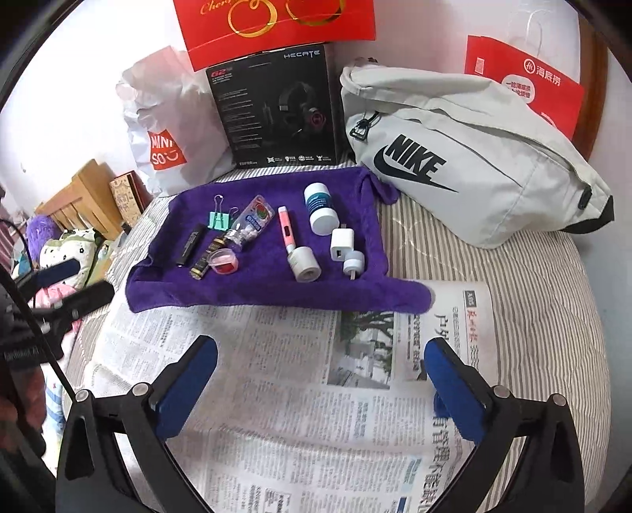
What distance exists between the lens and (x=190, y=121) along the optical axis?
326 mm

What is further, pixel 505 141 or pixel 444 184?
pixel 444 184

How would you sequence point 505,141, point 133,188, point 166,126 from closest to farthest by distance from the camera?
point 505,141, point 166,126, point 133,188

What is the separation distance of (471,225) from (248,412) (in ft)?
1.090

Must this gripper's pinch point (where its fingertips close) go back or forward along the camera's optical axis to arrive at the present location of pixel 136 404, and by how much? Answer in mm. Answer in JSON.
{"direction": "back", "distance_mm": 77}

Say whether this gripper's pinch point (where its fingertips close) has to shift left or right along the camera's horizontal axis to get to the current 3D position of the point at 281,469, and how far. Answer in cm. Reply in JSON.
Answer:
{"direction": "left", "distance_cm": 3.6}

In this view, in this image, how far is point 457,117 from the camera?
22.4cm

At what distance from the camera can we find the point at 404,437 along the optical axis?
0.551 feet

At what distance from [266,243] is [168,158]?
0.893 ft

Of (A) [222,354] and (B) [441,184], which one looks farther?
(B) [441,184]

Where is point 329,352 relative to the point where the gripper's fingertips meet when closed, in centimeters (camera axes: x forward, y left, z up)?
(10.3, -0.7, -4.7)

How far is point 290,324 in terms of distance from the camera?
0.254 metres

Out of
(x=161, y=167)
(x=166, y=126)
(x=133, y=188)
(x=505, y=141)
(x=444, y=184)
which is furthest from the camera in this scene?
(x=133, y=188)

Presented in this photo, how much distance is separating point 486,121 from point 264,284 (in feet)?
1.024

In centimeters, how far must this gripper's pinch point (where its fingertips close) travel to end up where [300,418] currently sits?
12.2

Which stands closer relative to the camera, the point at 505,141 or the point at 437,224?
the point at 505,141

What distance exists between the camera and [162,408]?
0.188 feet

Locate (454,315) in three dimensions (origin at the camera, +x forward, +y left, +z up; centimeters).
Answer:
(22.8, -14.1, -4.9)

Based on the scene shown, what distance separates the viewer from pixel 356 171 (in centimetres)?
33.9

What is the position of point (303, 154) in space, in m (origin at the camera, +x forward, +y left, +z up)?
(0.418, 0.034, 0.214)

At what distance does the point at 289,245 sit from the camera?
297mm

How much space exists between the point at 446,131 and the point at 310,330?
28.7 cm

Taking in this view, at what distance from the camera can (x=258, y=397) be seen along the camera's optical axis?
20.9 cm

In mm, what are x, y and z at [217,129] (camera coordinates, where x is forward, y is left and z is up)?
(385, 203, 271)

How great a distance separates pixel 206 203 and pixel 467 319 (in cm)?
42.6

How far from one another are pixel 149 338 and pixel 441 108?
19.51 inches

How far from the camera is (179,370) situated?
7.5 centimetres
